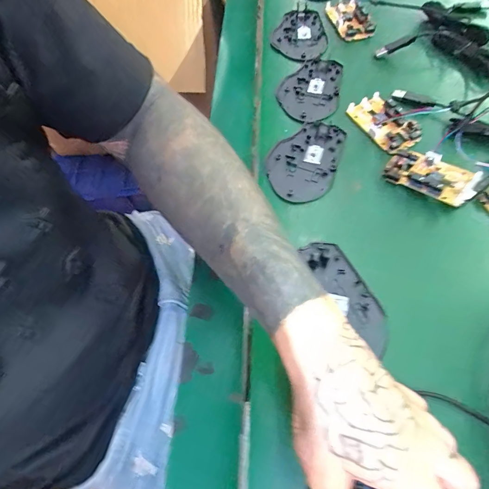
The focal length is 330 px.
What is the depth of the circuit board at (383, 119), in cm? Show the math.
Opposite edges: (361, 100), (411, 147)
Actual span: about 7.6 cm
Span in the image = sqrt((411 - 361)^2 + (147 - 100)^2) = 69 px
Depth = focal length * actual span / span in the image = 330 * 7.6 / 69 = 36.3 cm
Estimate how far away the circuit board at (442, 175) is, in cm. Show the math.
Opposite edges: (388, 160), (480, 193)
Actual span: about 9.5 cm
Span in the image = sqrt((480 - 388)^2 + (193 - 160)^2) = 98 px
Depth = focal length * actual span / span in the image = 330 * 9.5 / 98 = 32.0 cm
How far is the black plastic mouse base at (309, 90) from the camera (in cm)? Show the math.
Opposite edges: (276, 90), (340, 90)
Actual span: about 7.8 cm
Span in the image = 340 - 276 = 64 px
Depth = focal length * actual span / span in the image = 330 * 7.8 / 64 = 40.2 cm
